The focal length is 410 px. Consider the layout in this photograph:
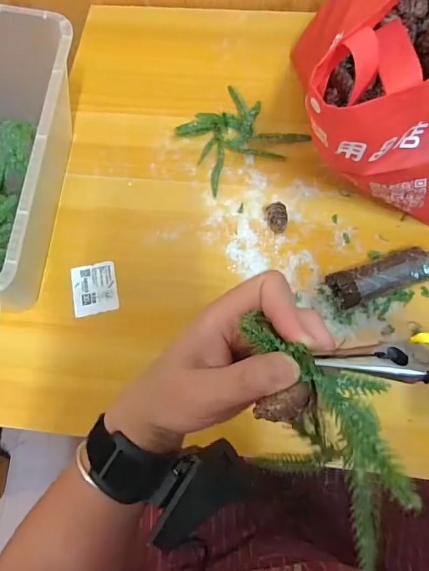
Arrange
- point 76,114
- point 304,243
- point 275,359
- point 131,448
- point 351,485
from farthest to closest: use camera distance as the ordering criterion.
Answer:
point 76,114 → point 304,243 → point 131,448 → point 275,359 → point 351,485

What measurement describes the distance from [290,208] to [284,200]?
13 millimetres

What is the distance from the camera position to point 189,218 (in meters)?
0.477

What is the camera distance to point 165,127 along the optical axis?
0.529 meters

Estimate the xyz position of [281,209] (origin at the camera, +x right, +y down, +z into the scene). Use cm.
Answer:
(7.6, -8.6, 45.8)

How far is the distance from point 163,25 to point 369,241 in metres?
0.444

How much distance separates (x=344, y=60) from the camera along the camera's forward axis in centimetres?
28.5

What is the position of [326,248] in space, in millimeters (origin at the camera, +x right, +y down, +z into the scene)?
(126, -42, 457)

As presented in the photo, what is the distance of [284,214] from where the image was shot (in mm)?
457

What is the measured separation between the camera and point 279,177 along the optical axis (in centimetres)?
49.2

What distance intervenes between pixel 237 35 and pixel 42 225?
15.23 inches

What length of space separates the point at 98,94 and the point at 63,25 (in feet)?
0.470

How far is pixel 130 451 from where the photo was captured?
242 millimetres

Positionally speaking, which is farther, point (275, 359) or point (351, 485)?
point (275, 359)

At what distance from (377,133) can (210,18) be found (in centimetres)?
42.8

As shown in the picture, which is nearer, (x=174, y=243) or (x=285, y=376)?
(x=285, y=376)

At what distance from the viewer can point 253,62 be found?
1.830ft

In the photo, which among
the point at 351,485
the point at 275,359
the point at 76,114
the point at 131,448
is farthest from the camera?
the point at 76,114

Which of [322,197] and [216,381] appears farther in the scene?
[322,197]

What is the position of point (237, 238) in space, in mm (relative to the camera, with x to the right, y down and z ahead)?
(26, -54, 465)

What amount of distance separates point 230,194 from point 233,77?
190mm

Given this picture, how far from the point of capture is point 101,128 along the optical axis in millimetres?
529

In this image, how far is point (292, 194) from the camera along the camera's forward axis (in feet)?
1.582
